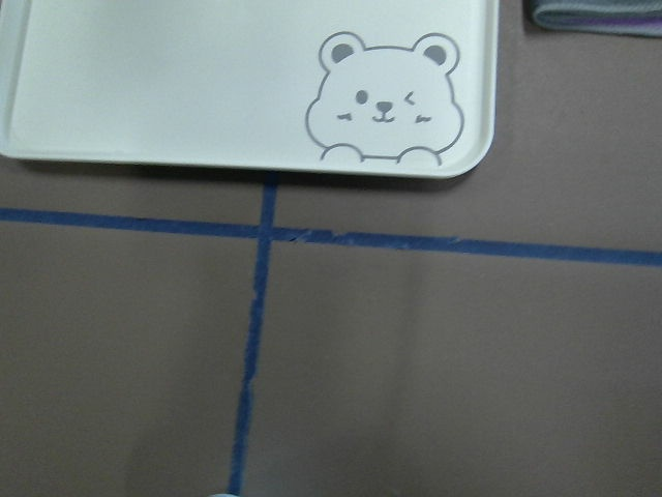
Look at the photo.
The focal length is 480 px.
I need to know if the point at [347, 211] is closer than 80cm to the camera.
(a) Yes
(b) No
a
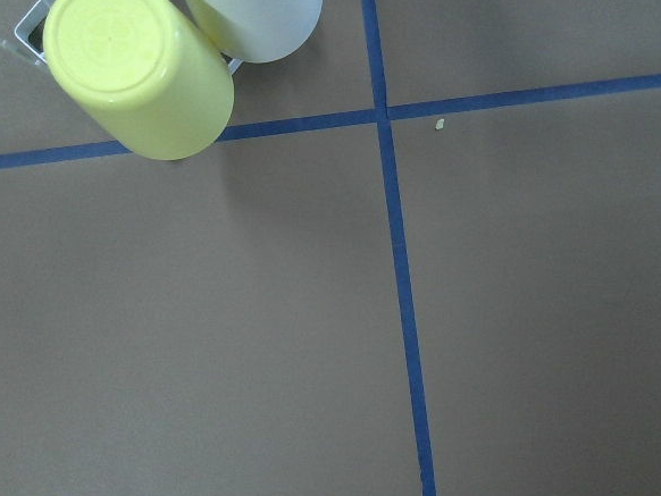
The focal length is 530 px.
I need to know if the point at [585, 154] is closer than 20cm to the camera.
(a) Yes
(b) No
b
